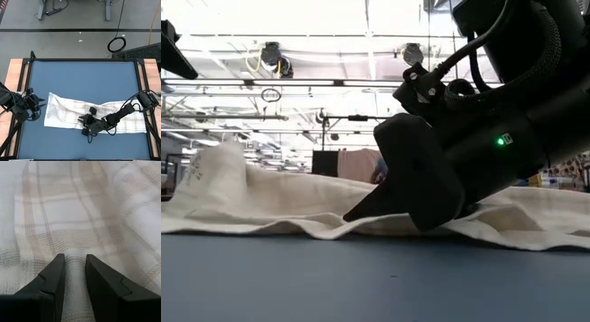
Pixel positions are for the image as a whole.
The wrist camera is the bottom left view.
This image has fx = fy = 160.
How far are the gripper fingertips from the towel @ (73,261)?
Something like 0.4 cm.

